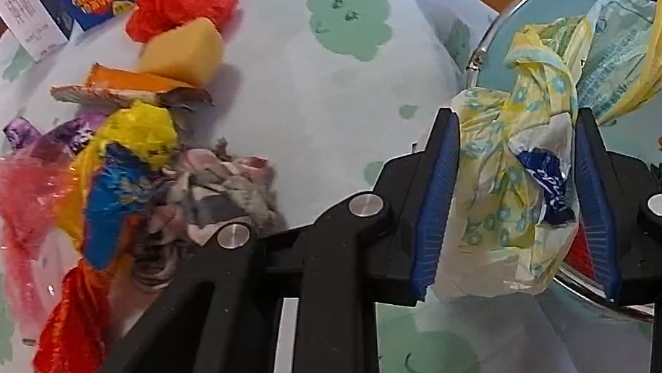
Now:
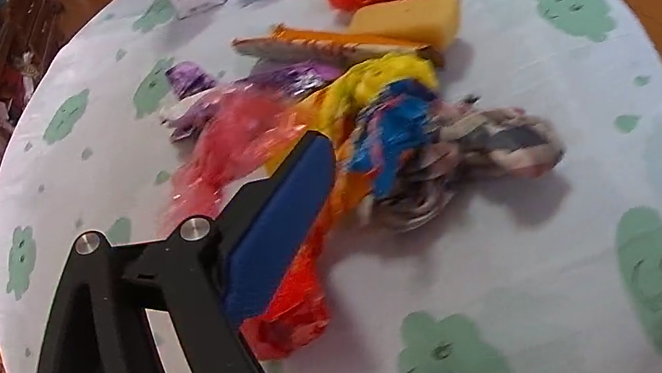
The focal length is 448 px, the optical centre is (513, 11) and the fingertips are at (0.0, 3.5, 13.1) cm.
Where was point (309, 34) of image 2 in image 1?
[112, 73]
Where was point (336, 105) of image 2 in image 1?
[91, 163]
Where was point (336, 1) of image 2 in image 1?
[133, 34]
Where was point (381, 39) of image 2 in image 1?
[149, 79]
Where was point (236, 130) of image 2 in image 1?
[13, 198]
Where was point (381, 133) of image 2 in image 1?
[93, 203]
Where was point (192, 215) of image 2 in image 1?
[10, 278]
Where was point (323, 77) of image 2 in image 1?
[93, 130]
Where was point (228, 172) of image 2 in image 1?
[24, 236]
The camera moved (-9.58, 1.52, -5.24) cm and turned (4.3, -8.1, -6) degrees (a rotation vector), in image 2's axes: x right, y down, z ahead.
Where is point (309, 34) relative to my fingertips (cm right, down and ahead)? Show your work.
Same point in image 1: (112, 73)
Lens distortion: too large to triangulate
Depth by eye ~ 28.7 cm
Right of the camera ~ -14.1 cm
Down from the camera ~ 1.6 cm
Offset = (right, down, depth) - fingertips = (-14.1, 1.6, 28.7) - (0.0, 3.5, 13.1) = (-14.1, -1.9, 15.6) cm
Between the fingers? no
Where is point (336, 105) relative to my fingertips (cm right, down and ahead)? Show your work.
Same point in image 1: (91, 163)
Lens distortion: too large to triangulate
Depth by eye ~ 19.9 cm
Right of the camera ~ -8.5 cm
Down from the camera ~ 4.5 cm
Offset = (right, down, depth) - fingertips = (-8.5, 4.5, 19.9) - (0.0, 3.5, 13.1) = (-8.5, 1.0, 6.8) cm
Between the fingers? no
